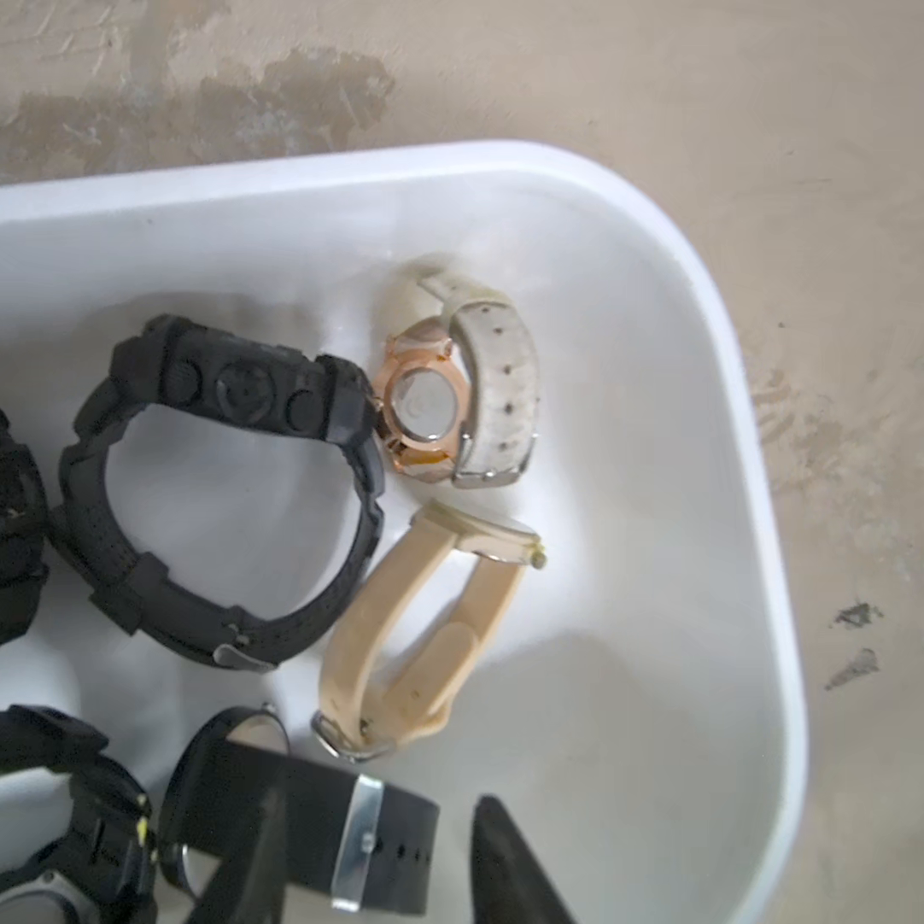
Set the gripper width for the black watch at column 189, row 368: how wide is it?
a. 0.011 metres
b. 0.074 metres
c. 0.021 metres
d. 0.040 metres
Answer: b
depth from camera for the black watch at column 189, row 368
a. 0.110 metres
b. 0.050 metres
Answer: a
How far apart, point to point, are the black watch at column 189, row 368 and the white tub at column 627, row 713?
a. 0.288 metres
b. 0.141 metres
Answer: b
